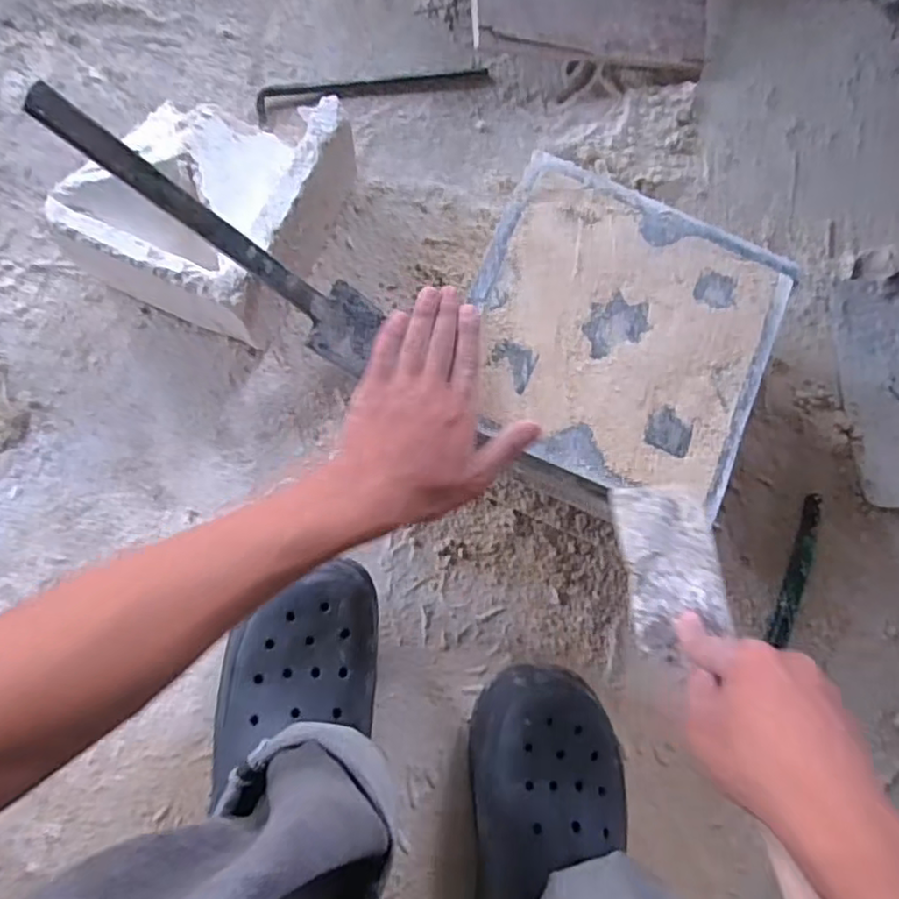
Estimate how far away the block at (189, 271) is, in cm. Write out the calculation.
Edges: (43, 206), (344, 206)
Physical size ≈ 25.7 cm
Apparent size = 344 − 43 = 301 px
Focal length ≈ 650 px
Distance from the camera = focal length × physical size / apparent size = 650 × 25.7 / 301 = 55.5 cm
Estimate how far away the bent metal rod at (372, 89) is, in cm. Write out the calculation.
Edges: (256, 109), (486, 68)
Physical size ≈ 22.9 cm
Apparent size = √((486 − 256)² + (109 − 68)²) = 234 px
Distance from the camera = focal length × physical size / apparent size = 650 × 22.9 / 234 = 63.6 cm
